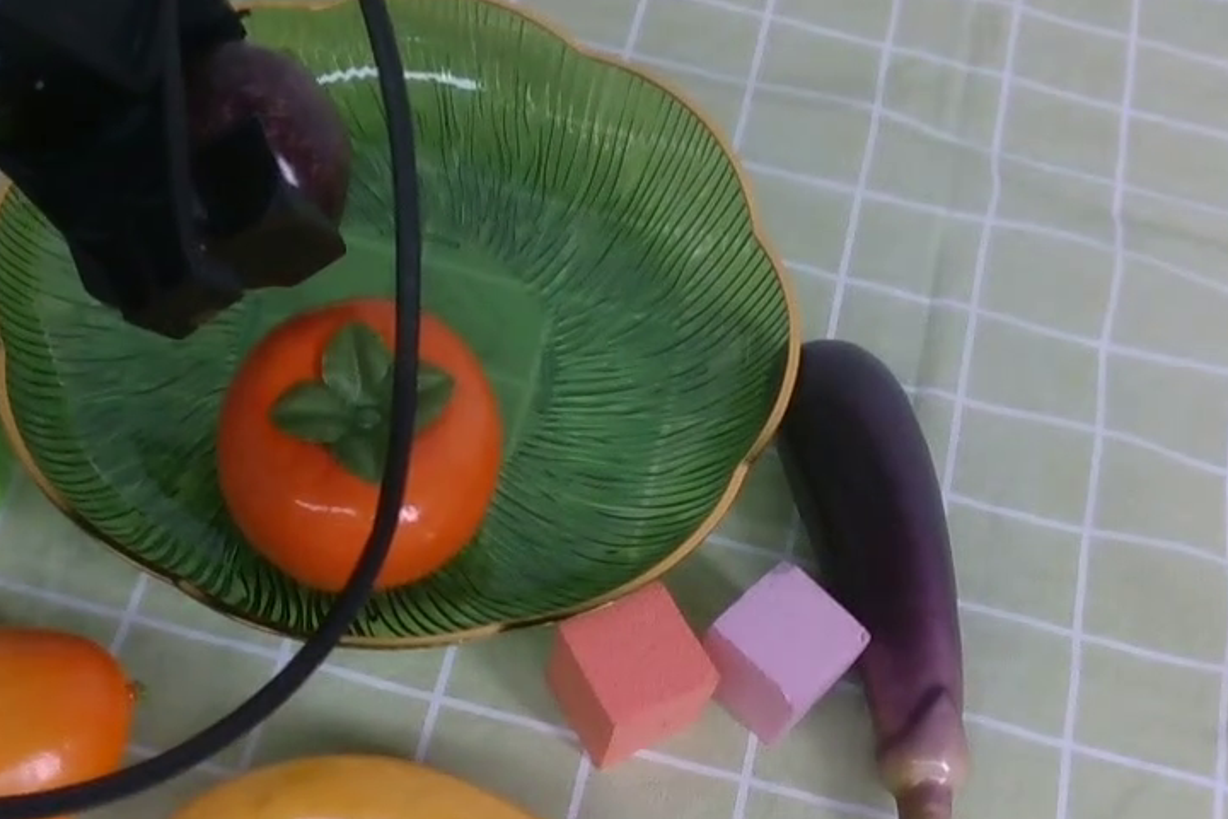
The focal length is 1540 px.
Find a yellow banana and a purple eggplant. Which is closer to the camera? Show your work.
Yellow banana: at (324, 818), depth ≈ 41.2 cm
Purple eggplant: at (862, 476), depth ≈ 47.4 cm
Comparison: 41.2 < 47.4
Closer to the camera: yellow banana
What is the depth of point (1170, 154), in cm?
60.1
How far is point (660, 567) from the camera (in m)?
0.449
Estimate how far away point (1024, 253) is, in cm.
57.0
